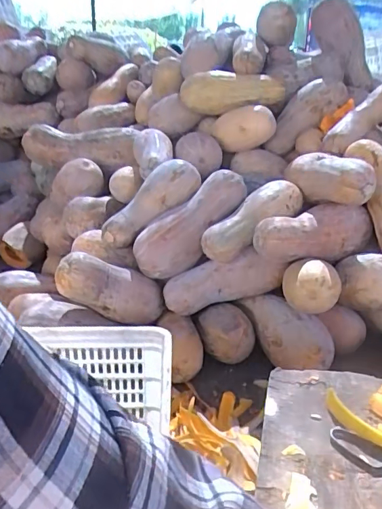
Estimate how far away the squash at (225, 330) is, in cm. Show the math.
Opposite edges: (225, 303), (225, 364)
Actual span ~ 17.2 cm
Apparent span = 364 - 303 = 61 px
Focal length ~ 460 px
Depth = focal length * actual span / apparent span = 460 * 17.2 / 61 = 129.7 cm
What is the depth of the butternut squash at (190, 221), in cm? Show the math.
Opposite edges: (140, 270), (246, 185)
Actual span ~ 38.0 cm
Apparent span = sqrt((246 - 140)**2 + (270 - 185)**2) = 136 px
Depth = focal length * actual span / apparent span = 460 * 38.0 / 136 = 128.5 cm
